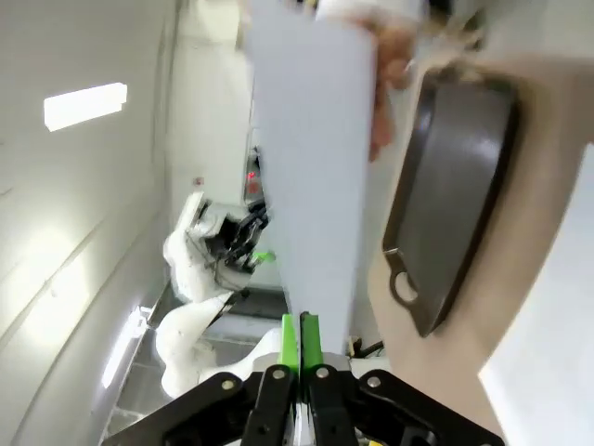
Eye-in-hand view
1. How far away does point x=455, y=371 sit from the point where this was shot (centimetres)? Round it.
40 cm
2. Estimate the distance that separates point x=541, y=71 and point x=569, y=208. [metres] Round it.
0.16 m
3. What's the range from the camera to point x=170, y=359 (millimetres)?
856 mm
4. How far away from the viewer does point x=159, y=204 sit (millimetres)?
4077 mm
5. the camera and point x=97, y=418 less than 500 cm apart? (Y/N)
Y
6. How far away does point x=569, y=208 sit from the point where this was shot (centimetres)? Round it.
24 cm
